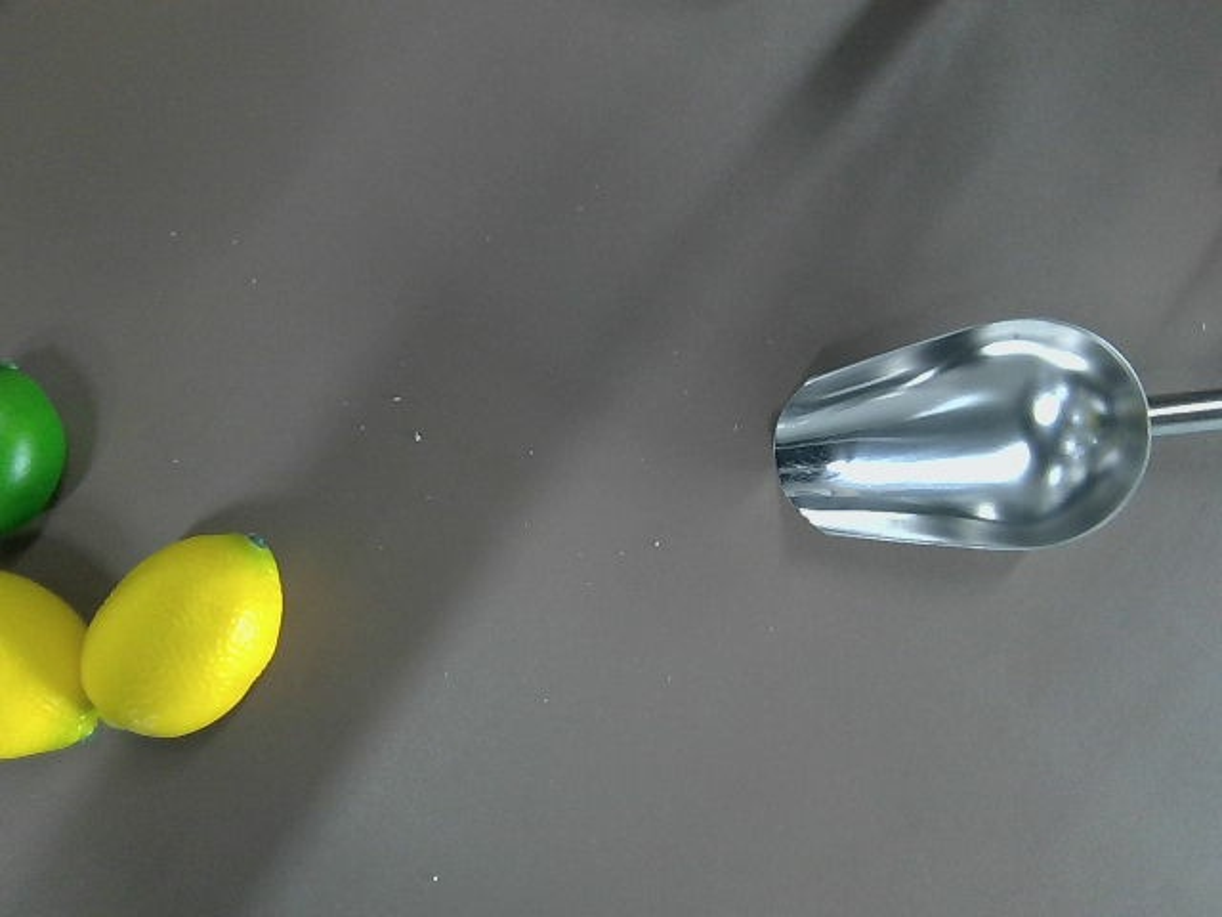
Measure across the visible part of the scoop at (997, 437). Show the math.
Actual span ~ 9.8 cm
Edge pixels: (997, 321), (997, 549)
Span in the image = 549 - 321 = 228 px
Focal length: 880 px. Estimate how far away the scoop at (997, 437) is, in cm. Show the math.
Depth = focal length * actual span / span in the image = 880 * 9.8 / 228 = 37.8 cm
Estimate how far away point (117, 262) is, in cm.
39.0
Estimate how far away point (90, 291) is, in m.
0.390
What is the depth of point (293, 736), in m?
0.394
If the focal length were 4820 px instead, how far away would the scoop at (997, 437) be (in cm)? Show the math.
Depth = focal length * actual span / span in the image = 4820 * 9.8 / 228 = 207.2 cm
